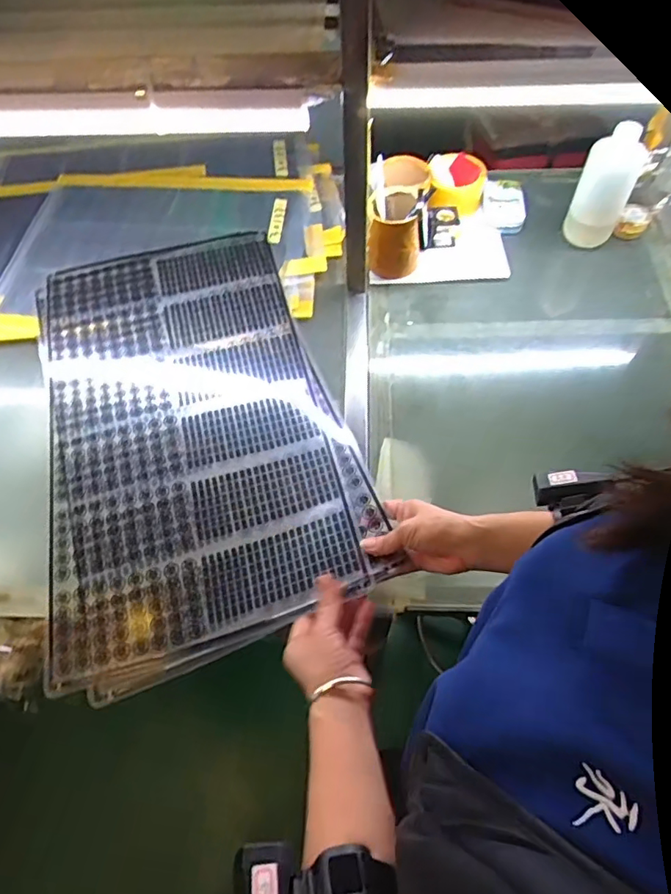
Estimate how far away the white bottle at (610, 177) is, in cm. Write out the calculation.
Endpoints: (632, 120), (580, 248)
True size ≈ 20.0 cm
Size in pixels = √((632 - 580)² + (248 - 120)²) = 138 px
Focal length ≈ 540 px
Depth = focal length × true size / size in pixels = 540 × 20.0 / 138 = 78.3 cm
